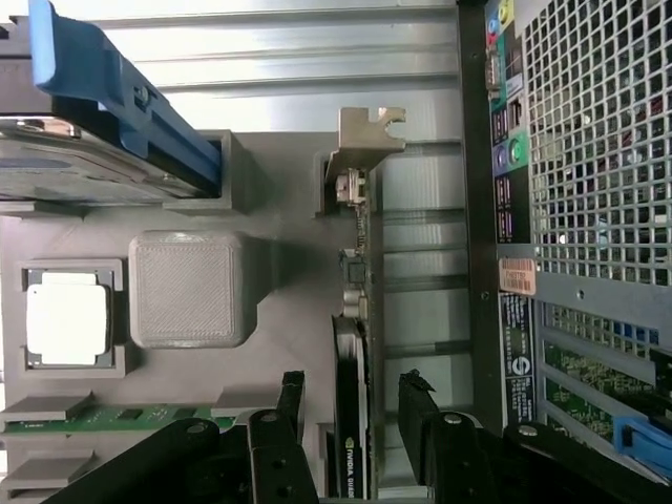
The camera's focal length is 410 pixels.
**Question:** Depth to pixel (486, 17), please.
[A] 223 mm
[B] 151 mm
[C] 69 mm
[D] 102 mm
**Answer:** A

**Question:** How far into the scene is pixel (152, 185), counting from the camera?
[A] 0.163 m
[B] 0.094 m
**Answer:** A

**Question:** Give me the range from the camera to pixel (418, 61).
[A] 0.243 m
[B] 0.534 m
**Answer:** A

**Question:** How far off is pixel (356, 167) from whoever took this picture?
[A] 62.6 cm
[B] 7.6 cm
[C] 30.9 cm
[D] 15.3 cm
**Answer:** D

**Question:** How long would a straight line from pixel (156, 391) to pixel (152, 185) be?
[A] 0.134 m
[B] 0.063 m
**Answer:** A

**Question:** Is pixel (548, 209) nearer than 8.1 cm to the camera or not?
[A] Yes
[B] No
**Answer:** B

